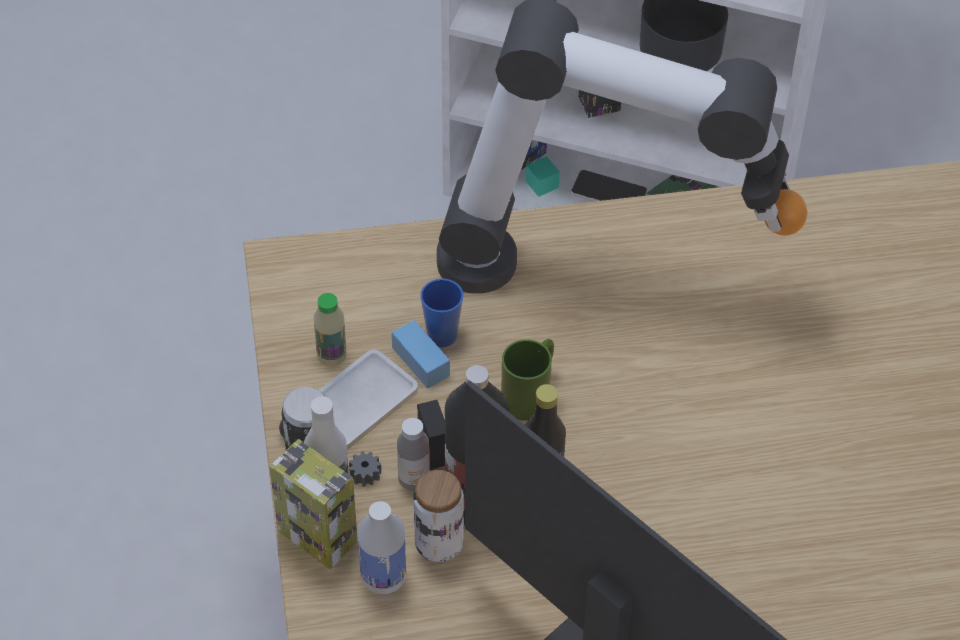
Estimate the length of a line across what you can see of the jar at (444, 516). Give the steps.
True size ≈ 6.7 cm
Edge pixels: (414, 516), (462, 516)
Size in the image = 462 − 414 = 48 px
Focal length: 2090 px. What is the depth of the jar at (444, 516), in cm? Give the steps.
Distance from the camera = focal length × true size ÷ size in the image = 2090 × 6.7 ÷ 48 = 291.7 cm
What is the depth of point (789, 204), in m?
3.037
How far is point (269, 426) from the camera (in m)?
3.130
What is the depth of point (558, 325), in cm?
325.2
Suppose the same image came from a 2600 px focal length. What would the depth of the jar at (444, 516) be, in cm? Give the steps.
Distance from the camera = focal length × true size ÷ size in the image = 2600 × 6.7 ÷ 48 = 362.9 cm
